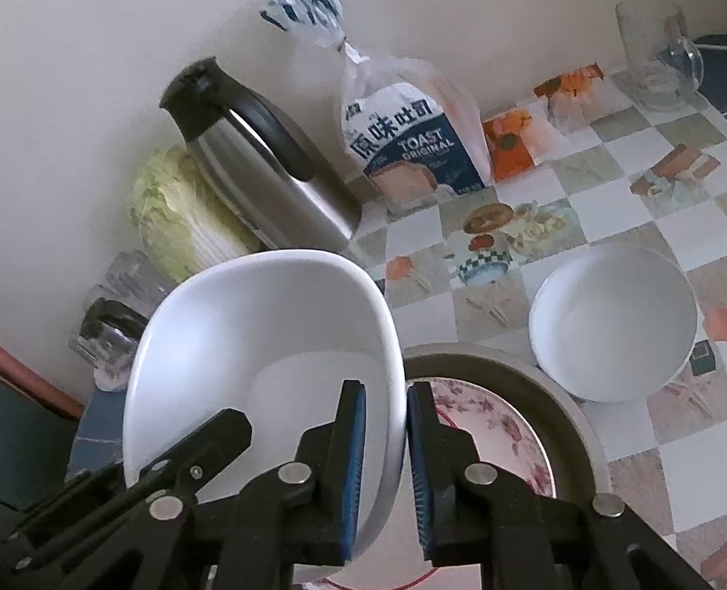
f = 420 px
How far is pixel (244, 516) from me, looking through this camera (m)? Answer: approximately 0.067 meters
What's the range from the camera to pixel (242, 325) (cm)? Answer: approximately 17.9 centimeters
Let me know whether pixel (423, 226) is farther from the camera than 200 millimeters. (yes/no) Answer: yes
